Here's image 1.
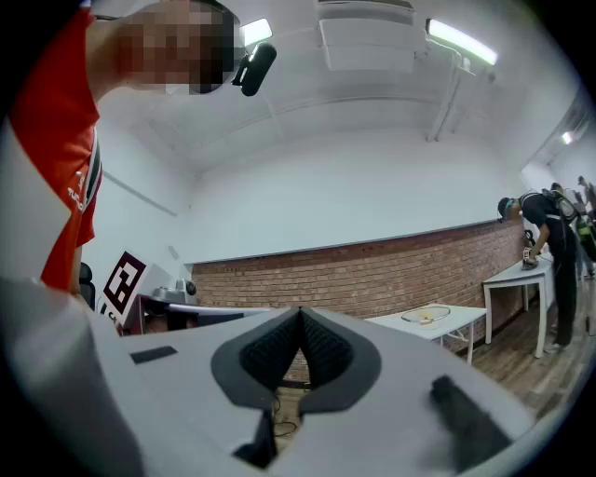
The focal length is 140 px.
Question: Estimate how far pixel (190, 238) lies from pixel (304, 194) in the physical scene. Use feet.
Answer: around 5.9 feet

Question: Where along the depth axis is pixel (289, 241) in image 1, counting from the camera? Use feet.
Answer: around 4.6 feet

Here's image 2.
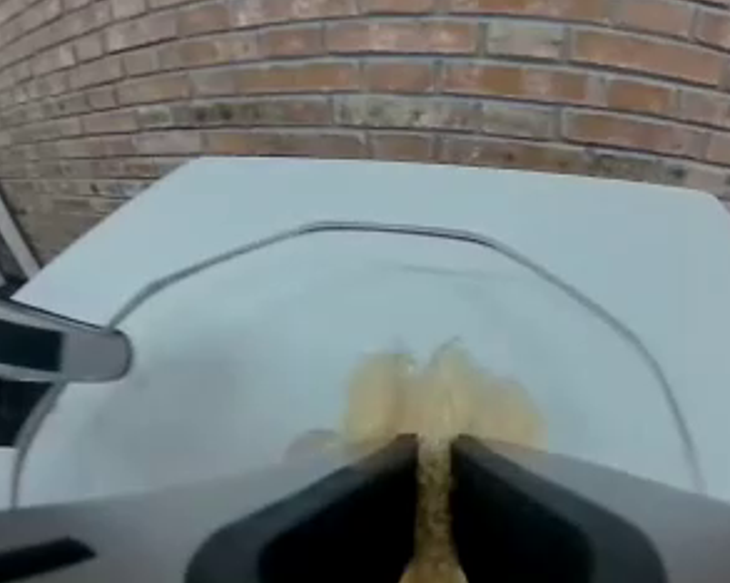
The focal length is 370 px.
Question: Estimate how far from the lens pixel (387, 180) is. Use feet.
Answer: around 1.5 feet

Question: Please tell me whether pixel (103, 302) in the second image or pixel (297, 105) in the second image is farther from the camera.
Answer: pixel (297, 105) in the second image

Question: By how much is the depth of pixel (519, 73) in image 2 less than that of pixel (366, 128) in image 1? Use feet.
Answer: 4.1 feet

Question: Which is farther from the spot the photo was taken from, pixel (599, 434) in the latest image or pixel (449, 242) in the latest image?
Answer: pixel (449, 242) in the latest image

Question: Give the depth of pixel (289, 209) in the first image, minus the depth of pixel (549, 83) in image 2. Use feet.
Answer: 3.5 feet

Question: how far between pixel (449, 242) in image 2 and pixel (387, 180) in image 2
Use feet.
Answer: around 0.5 feet

